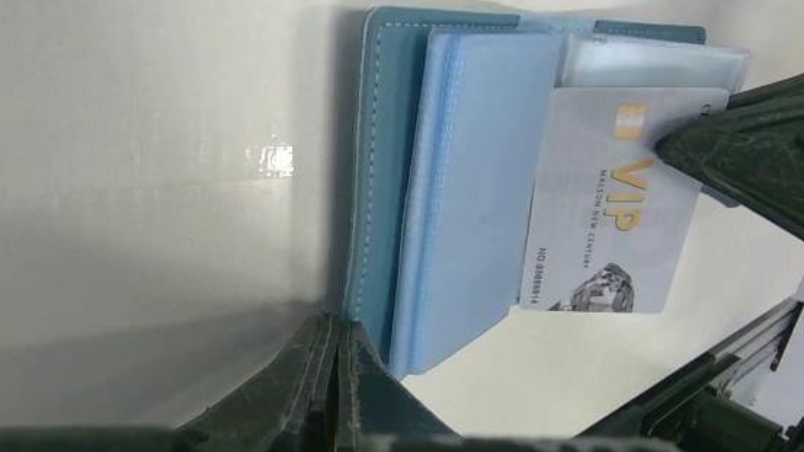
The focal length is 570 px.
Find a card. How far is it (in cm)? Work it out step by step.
Position in the image: (609, 207)
Endpoints: (603, 312), (640, 88)
Size in pixels = sqrt((640 - 603)**2 + (312 - 88)**2) = 227 px
Actual size ~ 7.6 cm
Depth = focal length * actual size / size in pixels = 570 * 7.6 / 227 = 19.1 cm
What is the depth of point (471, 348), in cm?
21.7
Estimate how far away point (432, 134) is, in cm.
13.6
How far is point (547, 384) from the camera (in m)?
0.278
